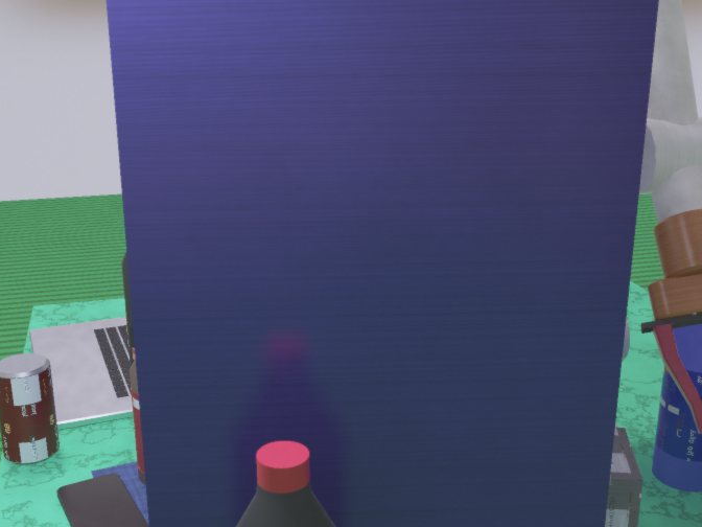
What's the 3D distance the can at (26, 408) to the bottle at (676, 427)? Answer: 0.758 m.
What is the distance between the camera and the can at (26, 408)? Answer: 1.067 m.
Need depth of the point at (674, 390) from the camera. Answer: 1.016 m.
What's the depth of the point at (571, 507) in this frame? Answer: 0.626 m.
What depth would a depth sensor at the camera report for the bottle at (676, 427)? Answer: 1.023 m.
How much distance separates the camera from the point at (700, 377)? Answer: 0.993 m.
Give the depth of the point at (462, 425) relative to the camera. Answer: 0.600 m.
